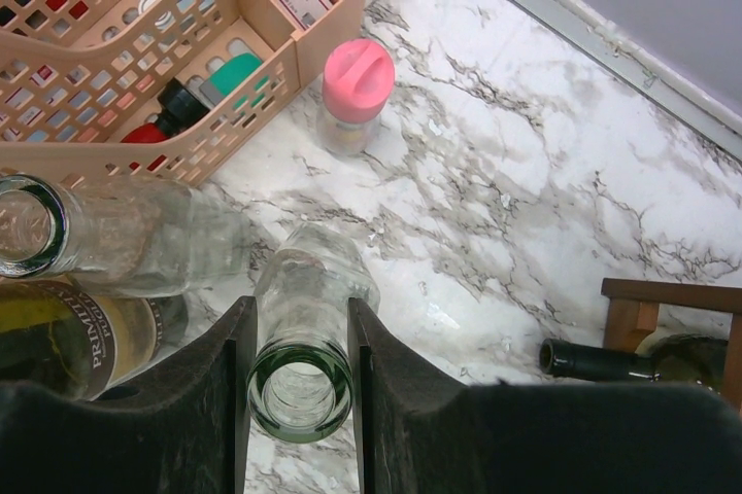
Should a planner that only sees the left half of the picture be able to grasp the wine bottle at (47, 334)?
a. no
b. yes
b. yes
Would shifting the gripper to the left, as the camera sees it, shrink its sideways misalignment with the wine bottle at (47, 334)?
a. no
b. yes
b. yes
